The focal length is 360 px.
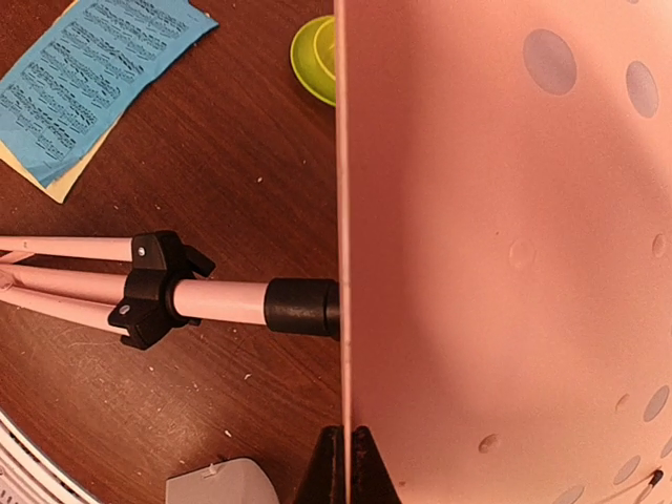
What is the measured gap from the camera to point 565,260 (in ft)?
0.310

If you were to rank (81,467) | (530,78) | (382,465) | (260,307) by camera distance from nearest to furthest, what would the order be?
(382,465) → (530,78) → (260,307) → (81,467)

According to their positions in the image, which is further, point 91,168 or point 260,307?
point 91,168

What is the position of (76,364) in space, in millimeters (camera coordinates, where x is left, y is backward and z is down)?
(280, -291, 122)

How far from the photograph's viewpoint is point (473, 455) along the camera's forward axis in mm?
94

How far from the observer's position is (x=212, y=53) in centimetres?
37.1

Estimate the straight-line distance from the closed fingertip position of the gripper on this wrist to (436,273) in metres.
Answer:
0.054

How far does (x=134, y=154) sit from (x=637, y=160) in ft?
1.359

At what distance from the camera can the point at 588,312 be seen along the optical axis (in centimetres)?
9.6

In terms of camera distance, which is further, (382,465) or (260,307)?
(260,307)

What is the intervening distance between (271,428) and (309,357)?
9.0 centimetres

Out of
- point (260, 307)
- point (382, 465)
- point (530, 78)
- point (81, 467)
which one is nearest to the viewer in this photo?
point (382, 465)

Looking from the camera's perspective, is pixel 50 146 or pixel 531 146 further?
pixel 50 146

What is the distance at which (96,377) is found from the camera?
0.297 meters

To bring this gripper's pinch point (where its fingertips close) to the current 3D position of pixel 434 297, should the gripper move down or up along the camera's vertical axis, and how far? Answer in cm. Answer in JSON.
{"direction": "up", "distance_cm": 4.1}

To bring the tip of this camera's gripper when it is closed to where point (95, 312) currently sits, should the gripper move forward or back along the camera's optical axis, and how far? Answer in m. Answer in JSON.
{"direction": "forward", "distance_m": 0.056}

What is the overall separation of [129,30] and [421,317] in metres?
0.487

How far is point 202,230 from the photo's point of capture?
34.8cm

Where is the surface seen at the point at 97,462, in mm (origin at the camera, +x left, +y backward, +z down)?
(270, -281, 235)

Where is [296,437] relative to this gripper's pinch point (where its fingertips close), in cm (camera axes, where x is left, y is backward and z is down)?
(5.0, -25.7, 14.9)

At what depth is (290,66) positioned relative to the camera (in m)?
0.396

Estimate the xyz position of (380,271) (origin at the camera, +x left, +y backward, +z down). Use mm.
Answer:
(-10, -94, 6)

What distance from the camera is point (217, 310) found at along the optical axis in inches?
5.80

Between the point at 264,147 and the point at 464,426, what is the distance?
1.147 feet

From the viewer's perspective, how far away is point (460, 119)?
95mm

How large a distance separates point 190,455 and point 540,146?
0.401 metres
